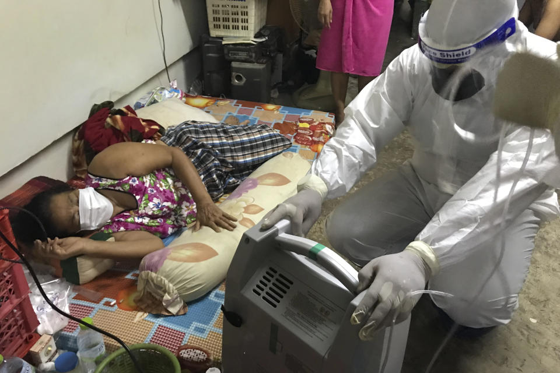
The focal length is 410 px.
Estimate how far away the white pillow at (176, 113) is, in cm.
186.0
